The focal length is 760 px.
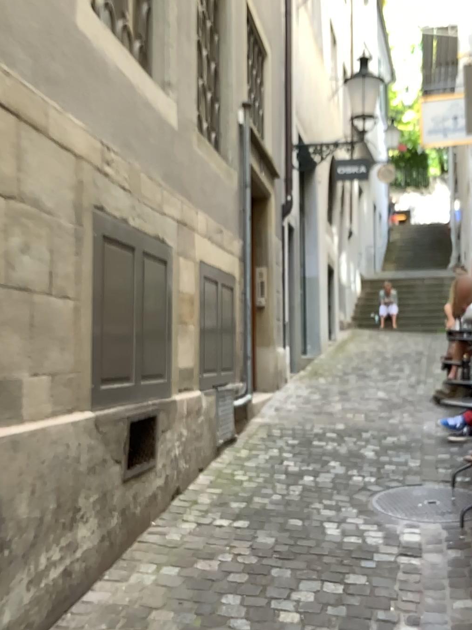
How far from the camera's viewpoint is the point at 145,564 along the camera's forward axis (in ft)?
11.1

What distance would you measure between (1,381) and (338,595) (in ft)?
5.20

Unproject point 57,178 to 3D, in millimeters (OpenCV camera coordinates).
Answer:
(-694, -532, 2972)

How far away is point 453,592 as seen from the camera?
10.1 ft

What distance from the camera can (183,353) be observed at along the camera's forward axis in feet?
15.4

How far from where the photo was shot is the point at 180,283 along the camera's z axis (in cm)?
460

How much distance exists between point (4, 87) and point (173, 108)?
2071mm

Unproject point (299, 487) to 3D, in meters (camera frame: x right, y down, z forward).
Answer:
(0.39, 1.04, 4.64)

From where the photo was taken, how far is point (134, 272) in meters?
3.81

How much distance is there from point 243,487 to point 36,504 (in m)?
2.11

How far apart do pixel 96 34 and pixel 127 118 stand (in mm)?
465

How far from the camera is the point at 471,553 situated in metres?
3.45

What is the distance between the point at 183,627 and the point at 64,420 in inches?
34.5

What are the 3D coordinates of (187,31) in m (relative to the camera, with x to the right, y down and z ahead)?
(-0.30, -1.75, 4.64)

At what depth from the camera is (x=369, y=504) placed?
4247 mm

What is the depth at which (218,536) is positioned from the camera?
378 centimetres

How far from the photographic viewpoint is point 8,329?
8.43 feet

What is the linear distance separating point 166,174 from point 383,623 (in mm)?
2687
